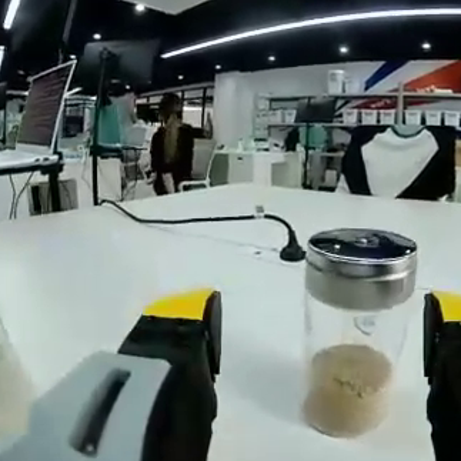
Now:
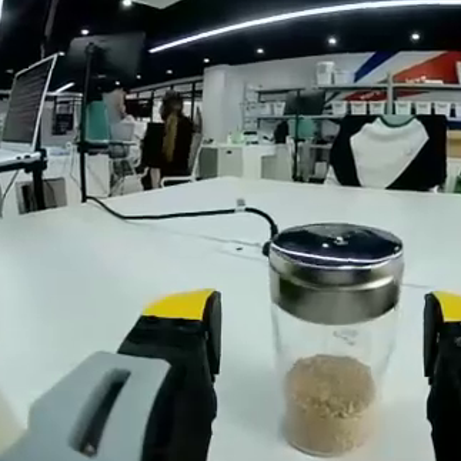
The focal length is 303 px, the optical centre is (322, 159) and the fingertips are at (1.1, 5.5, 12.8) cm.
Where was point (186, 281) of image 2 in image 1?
[200, 281]
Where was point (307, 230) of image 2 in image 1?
[336, 234]
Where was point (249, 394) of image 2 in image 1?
[270, 381]
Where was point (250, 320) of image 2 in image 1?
[268, 318]
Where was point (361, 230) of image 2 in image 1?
[381, 234]
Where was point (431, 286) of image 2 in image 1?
[431, 287]
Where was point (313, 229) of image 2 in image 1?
[338, 233]
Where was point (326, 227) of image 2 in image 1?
[348, 232]
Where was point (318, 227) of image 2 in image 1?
[342, 232]
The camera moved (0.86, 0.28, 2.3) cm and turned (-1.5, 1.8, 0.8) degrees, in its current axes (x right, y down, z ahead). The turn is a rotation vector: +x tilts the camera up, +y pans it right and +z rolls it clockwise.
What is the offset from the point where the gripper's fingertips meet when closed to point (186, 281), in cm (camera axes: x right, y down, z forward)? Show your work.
In image 1: (200, 281)
Lens distortion: too large to triangulate
Depth ~ 29.6 cm
Right of the camera ~ -15.3 cm
Down from the camera ~ 13.8 cm
Offset = (right, down, depth) - fingertips = (-15.3, 13.8, 29.6) - (1.1, 5.5, 12.8) = (-16.4, 8.3, 16.8) cm
If I closed now, would that point be between the fingertips? no
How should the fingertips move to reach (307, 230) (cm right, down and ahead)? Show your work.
In image 1: (336, 234)
Lens distortion: small
Corrected for the turn = (336, 234) rotated by (1.5, -1.8, -0.8) degrees = (327, 225)
Shift in x = 327 - 307 = 20 px
Pixels from centre = 327 - 322 = 5 px
Depth = (focal length * move right - pixels from centre * move ahead) / shift = (303 * 0.86 - 5 * 2.3) / 20 = (260.58 - 11.5) / 20 = 249.08 / 20 = 12.5 cm
Right of the camera = (x - centre x) * depth / focal length = (307 - 322) * 12.5 / 303 = -0.6 cm
Down from the camera = (y - centre y) * depth / focal length = (230 - 159) * 12.5 / 303 = 2.9 cm
Offset = (right, down, depth) - fingertips = (-0.6, 2.9, 12.5) - (1.1, 5.5, 12.8) = (-1.7, -2.6, -0.3) cm
If I closed now, would that point be between the fingertips? no
